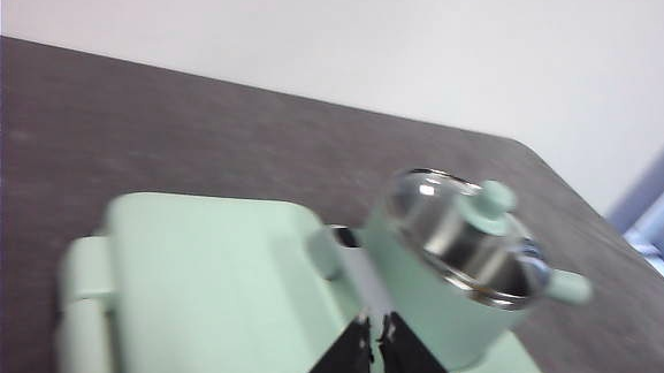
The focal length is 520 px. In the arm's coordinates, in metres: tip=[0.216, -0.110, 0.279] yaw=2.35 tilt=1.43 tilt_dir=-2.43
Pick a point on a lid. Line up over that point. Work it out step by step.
Lid: pixel (456, 222)
Where the gripper would land: below the image
Offset right in the image ≈ 0.109 m
Offset up in the image ≈ 0.263 m
Image right, in the arm's axes = (cos(yaw), sin(yaw)) = (cos(2.35), sin(2.35)) = (-0.703, 0.711)
Image up, in the arm's axes = (-sin(yaw), cos(yaw)) = (-0.711, -0.703)
Move = offset right × image right + offset up × image up = 0.109 × (-0.703, 0.711) + 0.263 × (-0.711, -0.703) = (-0.264, -0.107) m
Goal = tip + move = (0.216, -0.110) + (-0.264, -0.107) = (-0.048, -0.217) m
Length of the move = √((-0.264)² + (-0.107)²) = 0.285 m
Lined up to begin with (within 0.02 m)? 0.285 ≥ 0.02, so no
